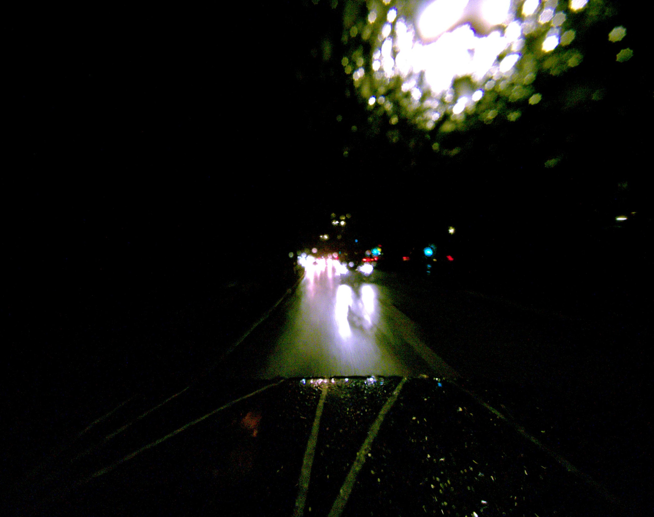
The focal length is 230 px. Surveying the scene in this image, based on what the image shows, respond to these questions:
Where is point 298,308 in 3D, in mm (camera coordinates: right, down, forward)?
(-982, 1555, 7525)

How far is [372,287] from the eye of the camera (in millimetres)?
11954

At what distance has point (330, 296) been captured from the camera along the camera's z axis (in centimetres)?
953

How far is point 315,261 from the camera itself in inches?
1790

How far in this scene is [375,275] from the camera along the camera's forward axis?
18192 mm

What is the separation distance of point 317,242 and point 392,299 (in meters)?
61.6

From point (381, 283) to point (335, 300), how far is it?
544cm

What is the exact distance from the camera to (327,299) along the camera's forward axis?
891cm

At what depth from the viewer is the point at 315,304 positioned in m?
8.07

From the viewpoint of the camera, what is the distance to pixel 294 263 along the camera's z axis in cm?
2354

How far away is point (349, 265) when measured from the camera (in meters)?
14.9

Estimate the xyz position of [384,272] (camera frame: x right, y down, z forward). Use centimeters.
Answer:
(498, 100, 2049)

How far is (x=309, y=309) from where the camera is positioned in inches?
292

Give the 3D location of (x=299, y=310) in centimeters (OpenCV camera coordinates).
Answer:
(-91, 157, 734)
